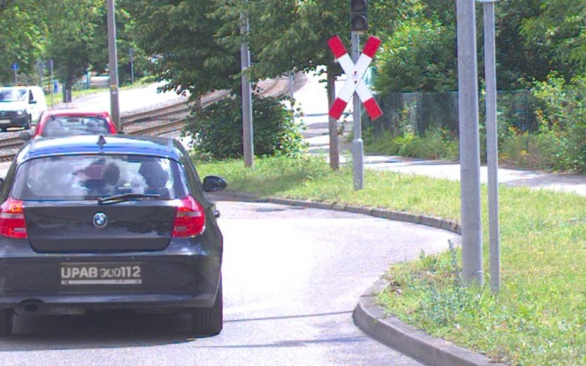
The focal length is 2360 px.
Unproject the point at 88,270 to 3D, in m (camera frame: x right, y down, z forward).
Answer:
(-1.35, 0.57, 15.67)

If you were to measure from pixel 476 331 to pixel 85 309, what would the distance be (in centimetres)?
258

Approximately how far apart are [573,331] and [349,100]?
24.7 meters

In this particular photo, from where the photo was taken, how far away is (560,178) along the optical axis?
3613cm

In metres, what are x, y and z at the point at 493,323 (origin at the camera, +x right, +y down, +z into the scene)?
(1.31, 0.91, 15.42)

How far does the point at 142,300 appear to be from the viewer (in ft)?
51.9

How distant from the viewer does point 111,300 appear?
51.4 ft

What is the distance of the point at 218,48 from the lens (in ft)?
157

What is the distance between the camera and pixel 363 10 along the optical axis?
38134 mm

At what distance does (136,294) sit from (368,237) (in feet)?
42.0

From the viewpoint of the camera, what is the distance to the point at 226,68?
47.6 meters

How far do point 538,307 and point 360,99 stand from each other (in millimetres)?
19225

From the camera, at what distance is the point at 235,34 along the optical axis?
4744cm

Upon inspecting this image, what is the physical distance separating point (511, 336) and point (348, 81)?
2471 cm

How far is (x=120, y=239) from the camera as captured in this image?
15690 millimetres

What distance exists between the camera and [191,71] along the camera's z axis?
156ft

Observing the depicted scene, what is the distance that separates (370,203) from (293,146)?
13.9m

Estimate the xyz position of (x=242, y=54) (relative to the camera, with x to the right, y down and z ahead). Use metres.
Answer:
(-1.02, -2.58, 47.51)
